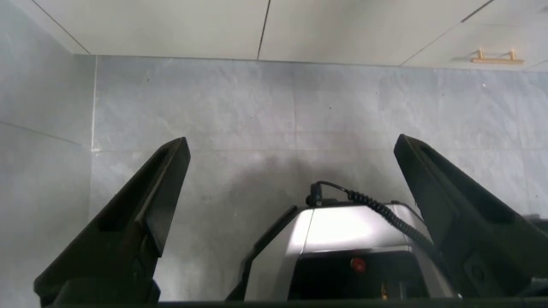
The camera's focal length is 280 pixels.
the surface at (327, 213) camera distance (m): 0.573
the surface at (104, 53) camera range (m): 0.668
direct distance the surface at (479, 56)–the surface at (327, 213) (m): 0.619
